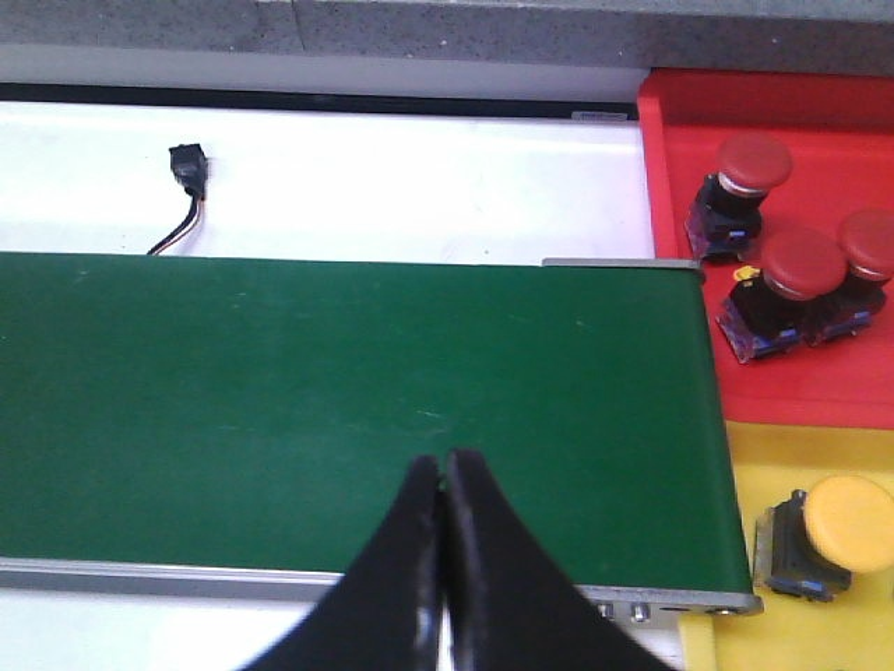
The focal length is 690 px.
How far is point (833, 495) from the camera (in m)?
0.269
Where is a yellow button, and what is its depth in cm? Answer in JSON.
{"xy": [848, 510], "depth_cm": 26.6}
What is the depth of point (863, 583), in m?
0.322
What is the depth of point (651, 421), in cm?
29.7
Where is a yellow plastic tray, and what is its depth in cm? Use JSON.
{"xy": [845, 635], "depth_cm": 31.1}
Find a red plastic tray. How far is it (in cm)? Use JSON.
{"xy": [833, 122], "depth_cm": 45.8}
